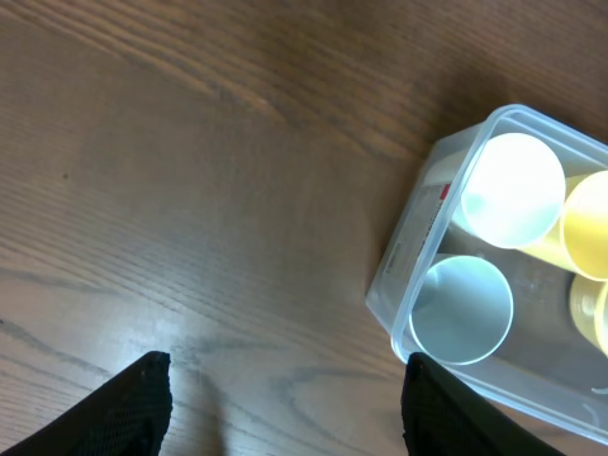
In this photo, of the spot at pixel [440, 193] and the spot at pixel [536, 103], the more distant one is the spot at pixel [536, 103].
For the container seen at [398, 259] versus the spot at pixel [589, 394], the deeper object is the spot at pixel [589, 394].
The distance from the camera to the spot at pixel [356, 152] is 0.356 m.
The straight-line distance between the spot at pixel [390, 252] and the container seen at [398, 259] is 0.025 m.
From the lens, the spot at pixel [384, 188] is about 0.363 m away.
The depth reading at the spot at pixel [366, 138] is 0.356 m.
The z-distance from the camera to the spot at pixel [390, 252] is 0.354 m.
